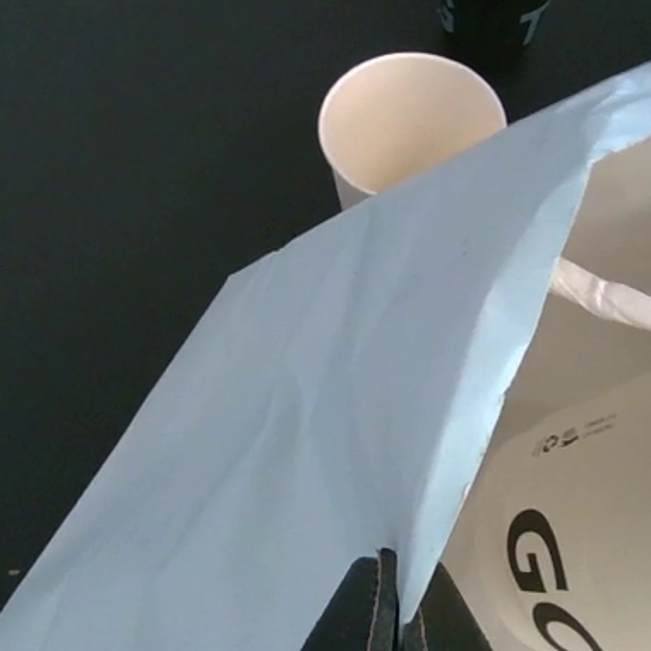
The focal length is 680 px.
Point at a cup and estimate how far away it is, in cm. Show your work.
Location: (401, 112)
Edges: (322, 151), (478, 75)
Size in the image = √((478 − 322)² + (151 − 75)²) = 174 px
Physical size ≈ 8.7 cm
Distance = focal length × physical size / size in the image = 680 × 8.7 / 174 = 34.0 cm
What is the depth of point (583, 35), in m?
0.487
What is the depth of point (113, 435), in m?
0.367
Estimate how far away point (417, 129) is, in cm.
35.6
